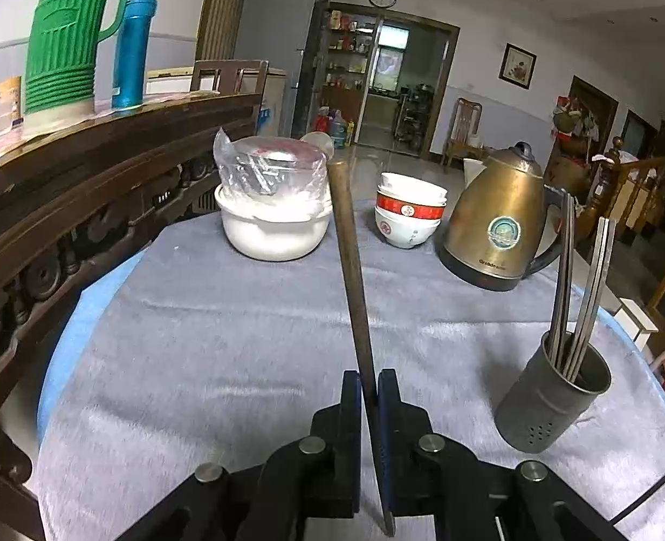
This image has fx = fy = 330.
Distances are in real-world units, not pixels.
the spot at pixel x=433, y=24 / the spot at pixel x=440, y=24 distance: 0.10m
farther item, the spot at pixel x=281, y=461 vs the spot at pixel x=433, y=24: the spot at pixel x=433, y=24
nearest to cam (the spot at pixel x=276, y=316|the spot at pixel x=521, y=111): the spot at pixel x=276, y=316
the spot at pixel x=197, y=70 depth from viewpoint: 1.29m
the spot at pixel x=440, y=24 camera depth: 3.36m
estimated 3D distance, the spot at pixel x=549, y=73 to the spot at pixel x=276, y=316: 5.21m
